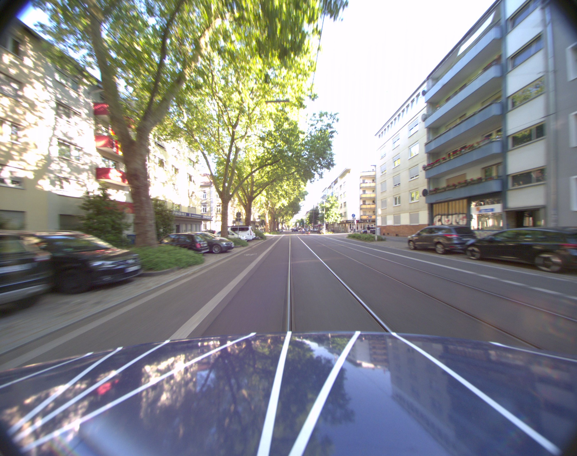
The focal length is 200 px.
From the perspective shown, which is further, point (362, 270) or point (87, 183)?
point (87, 183)

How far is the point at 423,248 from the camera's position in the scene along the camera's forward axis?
1351 cm

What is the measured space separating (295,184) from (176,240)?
25354mm

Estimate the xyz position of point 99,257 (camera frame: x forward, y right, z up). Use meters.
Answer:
(5.82, -5.46, -0.78)

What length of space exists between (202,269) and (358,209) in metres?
49.7

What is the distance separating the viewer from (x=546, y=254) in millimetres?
7060

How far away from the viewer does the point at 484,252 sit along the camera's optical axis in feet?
30.2

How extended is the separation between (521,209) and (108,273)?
21.6 m

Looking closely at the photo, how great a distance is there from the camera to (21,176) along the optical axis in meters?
12.9

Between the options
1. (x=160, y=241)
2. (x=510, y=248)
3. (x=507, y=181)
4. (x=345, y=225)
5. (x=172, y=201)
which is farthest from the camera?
(x=345, y=225)

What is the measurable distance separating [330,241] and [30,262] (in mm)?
22533

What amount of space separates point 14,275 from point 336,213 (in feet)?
168

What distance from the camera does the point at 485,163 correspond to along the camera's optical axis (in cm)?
1626

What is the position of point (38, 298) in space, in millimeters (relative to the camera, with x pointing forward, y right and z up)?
(4011, -4978, -1346)

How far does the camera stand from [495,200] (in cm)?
1573

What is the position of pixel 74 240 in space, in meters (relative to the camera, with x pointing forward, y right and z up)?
(6.11, -6.48, -0.32)

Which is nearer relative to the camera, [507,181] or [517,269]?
[517,269]

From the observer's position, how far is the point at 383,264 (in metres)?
9.15

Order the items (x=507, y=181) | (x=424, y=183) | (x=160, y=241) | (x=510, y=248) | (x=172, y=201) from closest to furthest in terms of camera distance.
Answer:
(x=510, y=248)
(x=160, y=241)
(x=507, y=181)
(x=424, y=183)
(x=172, y=201)

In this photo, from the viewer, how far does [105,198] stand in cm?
1563

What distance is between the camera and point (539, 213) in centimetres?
1276

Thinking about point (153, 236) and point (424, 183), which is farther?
point (424, 183)

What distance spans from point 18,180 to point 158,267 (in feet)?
45.9
